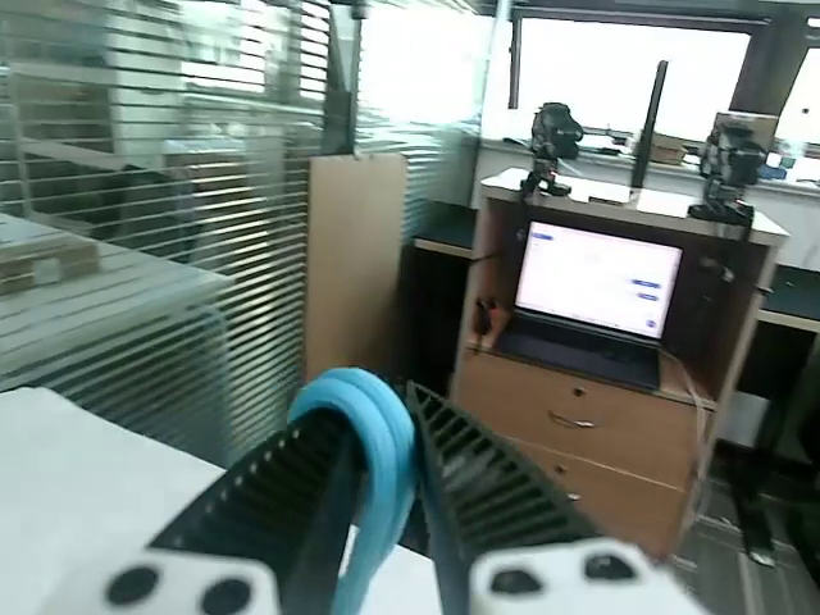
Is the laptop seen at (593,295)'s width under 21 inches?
Yes
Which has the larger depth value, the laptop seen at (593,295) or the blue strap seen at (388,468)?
The laptop is deeper.
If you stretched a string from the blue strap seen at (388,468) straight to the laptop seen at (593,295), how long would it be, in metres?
Close to 1.552 metres.
